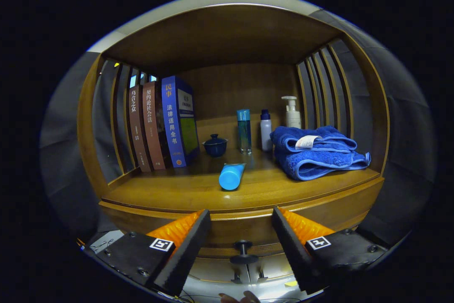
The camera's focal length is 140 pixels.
- From the camera's point of view, does the pump bottle located at (292, 112) need to move closer or farther to get to the drawer located at (241, 231)?
- closer
- Compared with the folded blue towel located at (317, 155), is the blue tube on the right or the left in the picture?
- left
- Is the small dark lidded cup too wide for gripper fingers that max out at 0.04 m? Reply YES or NO.
- YES
- Which side of the image would the small dark lidded cup move toward on its way to the pump bottle located at (292, 112), the left or the right?
- right
